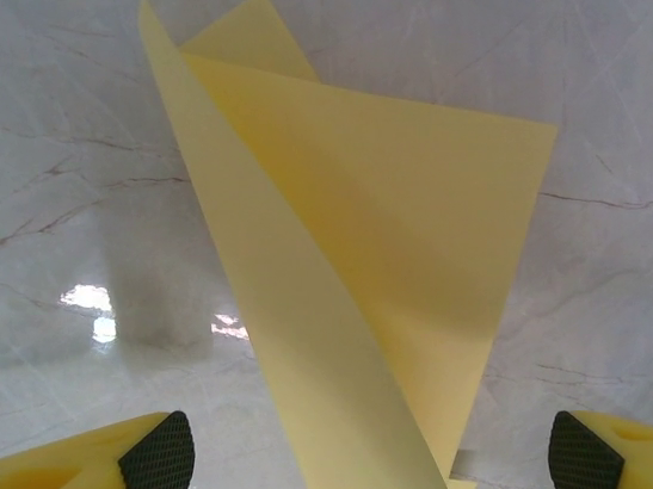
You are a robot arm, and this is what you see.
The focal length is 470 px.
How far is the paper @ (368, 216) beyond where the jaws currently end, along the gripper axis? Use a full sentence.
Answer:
Ignoring sideways offset, the paper @ (368, 216) is ahead of the fingertips along the approach axis by 1.1 in.
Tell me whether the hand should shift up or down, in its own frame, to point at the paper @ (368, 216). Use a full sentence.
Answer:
In the gripper's frame, the vertical direction toward the paper @ (368, 216) is up.
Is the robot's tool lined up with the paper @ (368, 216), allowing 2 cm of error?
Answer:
no
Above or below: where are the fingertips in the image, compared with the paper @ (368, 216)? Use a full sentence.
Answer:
The fingertips appear below the paper @ (368, 216) in the image.
